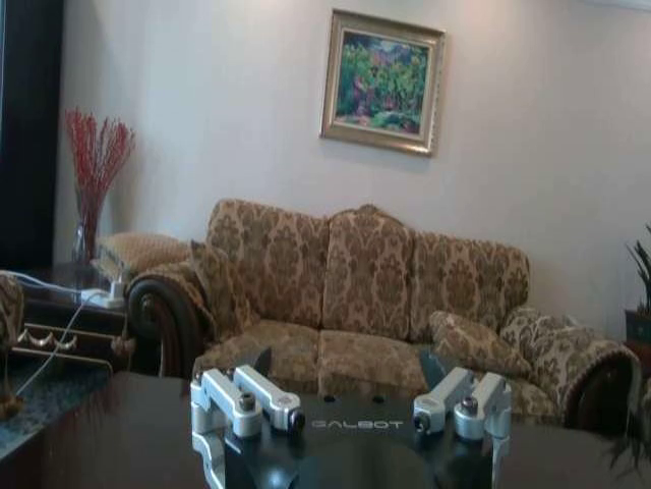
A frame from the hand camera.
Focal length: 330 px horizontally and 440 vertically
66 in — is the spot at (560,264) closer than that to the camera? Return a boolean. false
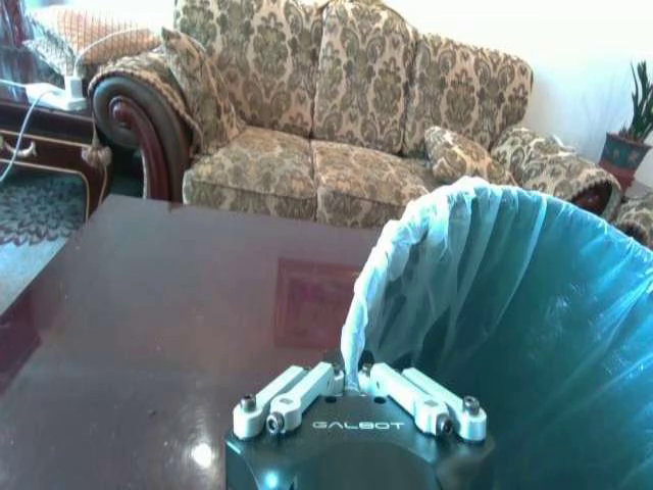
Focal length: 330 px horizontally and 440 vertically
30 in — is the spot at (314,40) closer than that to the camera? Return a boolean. false
